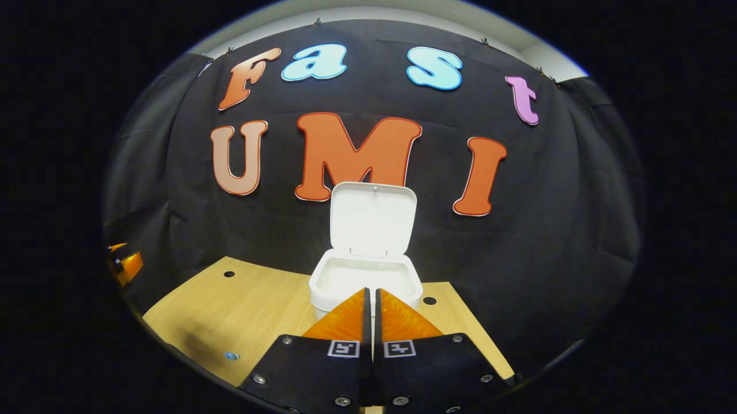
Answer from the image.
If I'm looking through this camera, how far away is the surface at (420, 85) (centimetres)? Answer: ~40.2 cm.
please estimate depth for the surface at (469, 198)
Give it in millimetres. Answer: ~513 mm.
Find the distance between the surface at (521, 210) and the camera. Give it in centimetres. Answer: ~50.9 cm.
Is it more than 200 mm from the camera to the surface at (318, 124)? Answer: Yes.
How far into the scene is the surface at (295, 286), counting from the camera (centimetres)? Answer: ~60.8 cm.
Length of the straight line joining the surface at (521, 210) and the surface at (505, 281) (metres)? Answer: ~0.328 m.
